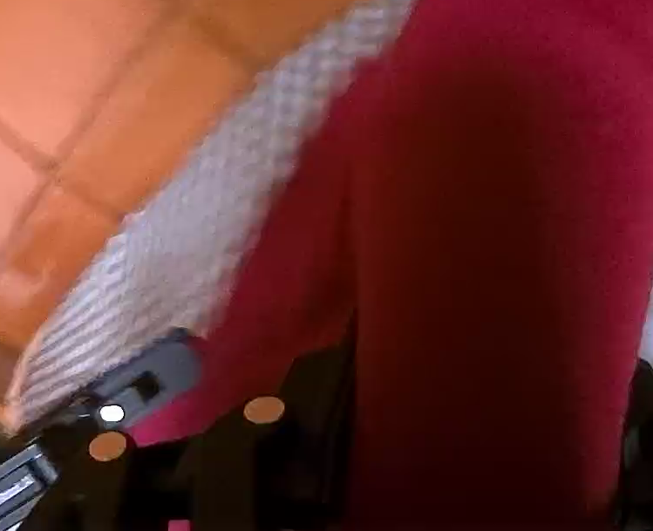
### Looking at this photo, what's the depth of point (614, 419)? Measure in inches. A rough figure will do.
About 3 in.

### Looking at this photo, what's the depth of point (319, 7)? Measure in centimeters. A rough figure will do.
About 47 cm from the camera.

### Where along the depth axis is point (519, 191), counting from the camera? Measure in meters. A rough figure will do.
It's about 0.09 m away.

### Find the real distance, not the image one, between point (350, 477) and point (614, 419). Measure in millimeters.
roughly 44 mm

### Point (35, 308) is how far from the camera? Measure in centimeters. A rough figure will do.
The camera is 106 cm from point (35, 308).

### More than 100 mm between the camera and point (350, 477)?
no

